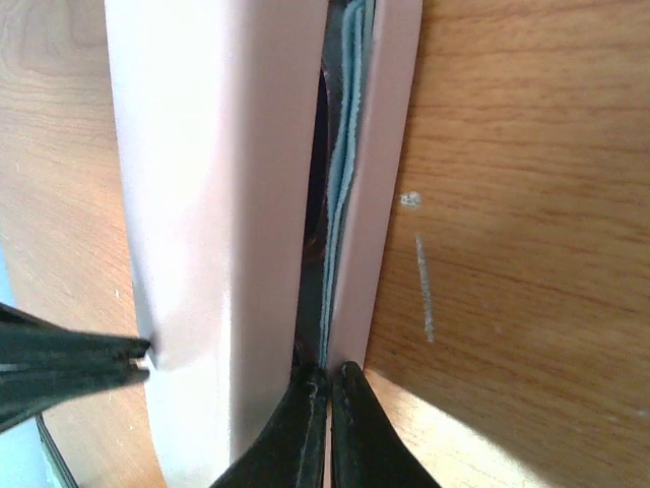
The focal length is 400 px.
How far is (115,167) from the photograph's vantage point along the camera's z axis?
19.0cm

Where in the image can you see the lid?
(203,183)

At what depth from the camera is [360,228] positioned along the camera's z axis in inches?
3.16

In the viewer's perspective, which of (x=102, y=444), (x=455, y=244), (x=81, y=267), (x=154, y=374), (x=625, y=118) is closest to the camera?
(x=625, y=118)

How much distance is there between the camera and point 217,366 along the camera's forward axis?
0.261ft

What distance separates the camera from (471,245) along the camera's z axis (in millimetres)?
75

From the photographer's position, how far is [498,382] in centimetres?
7.8

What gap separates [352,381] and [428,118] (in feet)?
0.175

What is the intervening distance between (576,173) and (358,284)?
45 mm

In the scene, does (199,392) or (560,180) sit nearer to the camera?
(560,180)

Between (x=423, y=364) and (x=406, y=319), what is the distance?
0.011 meters

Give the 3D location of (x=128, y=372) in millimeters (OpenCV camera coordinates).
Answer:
(-50, 33, 101)

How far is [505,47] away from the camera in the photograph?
6.4cm

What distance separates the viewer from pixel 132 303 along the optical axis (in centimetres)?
21.5

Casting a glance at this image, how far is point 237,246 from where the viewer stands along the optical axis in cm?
6.7

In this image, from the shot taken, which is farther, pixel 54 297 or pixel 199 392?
pixel 54 297

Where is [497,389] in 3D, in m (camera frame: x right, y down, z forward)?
(0.034, 0.029, 0.078)

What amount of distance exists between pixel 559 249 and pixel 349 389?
45 millimetres
